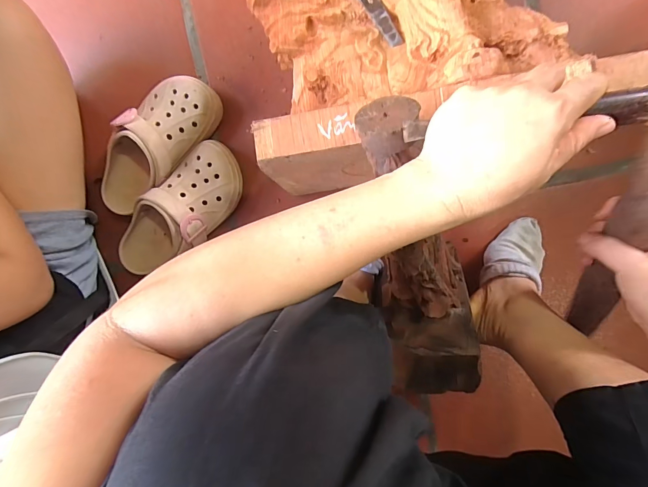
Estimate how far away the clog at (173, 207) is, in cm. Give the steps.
Endpoints: (121, 264), (237, 160)
Physical size ≈ 23.7 cm
Size in pixels = √((237 − 121)² + (264 − 160)²) = 156 px
Focal length ≈ 350 px
Depth = focal length × physical size ÷ size in pixels = 350 × 23.7 ÷ 156 = 53.2 cm
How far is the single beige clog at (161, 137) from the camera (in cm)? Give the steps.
Endpoints: (101, 197), (212, 88)
Physical size ≈ 24.1 cm
Size in pixels = √((212 − 101)² + (197 − 88)²) = 156 px
Depth = focal length × physical size ÷ size in pixels = 350 × 24.1 ÷ 156 = 54.1 cm
